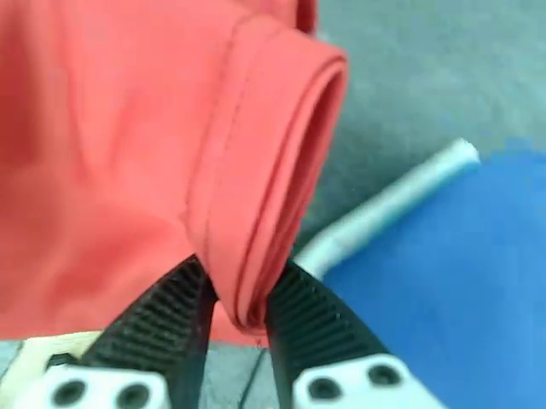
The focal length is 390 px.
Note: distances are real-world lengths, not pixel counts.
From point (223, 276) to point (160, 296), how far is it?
0.017 m

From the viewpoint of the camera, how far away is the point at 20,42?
137 millimetres

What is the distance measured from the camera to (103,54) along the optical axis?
0.430ft

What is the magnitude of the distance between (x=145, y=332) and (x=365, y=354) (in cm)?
4.9

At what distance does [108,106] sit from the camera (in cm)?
13.8

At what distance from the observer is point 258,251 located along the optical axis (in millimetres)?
96

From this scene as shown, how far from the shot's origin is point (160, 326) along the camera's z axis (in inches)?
3.53

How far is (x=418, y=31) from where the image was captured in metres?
0.233

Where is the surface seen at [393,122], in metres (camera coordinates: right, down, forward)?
(0.079, -0.048, 0.245)

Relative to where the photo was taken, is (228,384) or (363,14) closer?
(363,14)

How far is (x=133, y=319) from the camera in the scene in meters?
0.089

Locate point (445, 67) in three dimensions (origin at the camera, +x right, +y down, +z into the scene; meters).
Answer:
(0.109, -0.081, 0.238)

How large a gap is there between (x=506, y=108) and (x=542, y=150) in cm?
3.9

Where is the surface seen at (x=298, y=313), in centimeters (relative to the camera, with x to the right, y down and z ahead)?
(0.8, 2.9, 9.7)

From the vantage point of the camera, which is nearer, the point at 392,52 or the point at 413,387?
the point at 413,387

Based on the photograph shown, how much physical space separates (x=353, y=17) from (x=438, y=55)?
2.29 inches

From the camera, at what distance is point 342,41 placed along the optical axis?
0.229 meters

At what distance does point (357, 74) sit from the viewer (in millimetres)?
235

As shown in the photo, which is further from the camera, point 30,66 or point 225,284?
point 30,66

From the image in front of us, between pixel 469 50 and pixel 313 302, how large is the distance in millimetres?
211

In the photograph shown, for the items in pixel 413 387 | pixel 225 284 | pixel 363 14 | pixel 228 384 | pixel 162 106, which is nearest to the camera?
pixel 413 387

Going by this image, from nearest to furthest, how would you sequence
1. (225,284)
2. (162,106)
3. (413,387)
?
1. (413,387)
2. (225,284)
3. (162,106)
